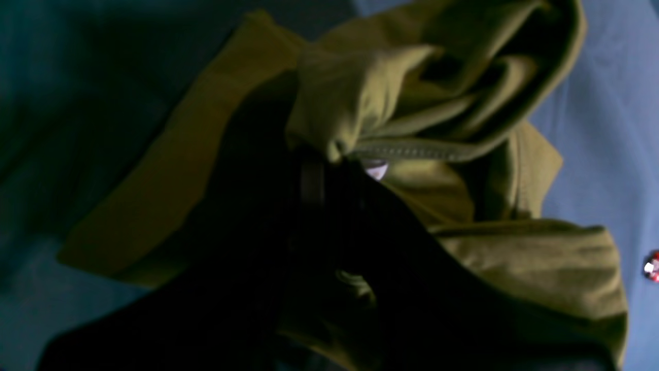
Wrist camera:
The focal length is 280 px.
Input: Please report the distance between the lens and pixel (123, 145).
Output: 5.2 inches.
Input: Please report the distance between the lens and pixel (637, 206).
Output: 9.4 inches.
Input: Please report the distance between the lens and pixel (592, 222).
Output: 8.8 inches.
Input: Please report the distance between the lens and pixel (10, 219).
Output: 4.8 inches.
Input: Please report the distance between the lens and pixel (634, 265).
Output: 9.6 inches.
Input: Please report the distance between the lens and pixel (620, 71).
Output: 8.7 inches.
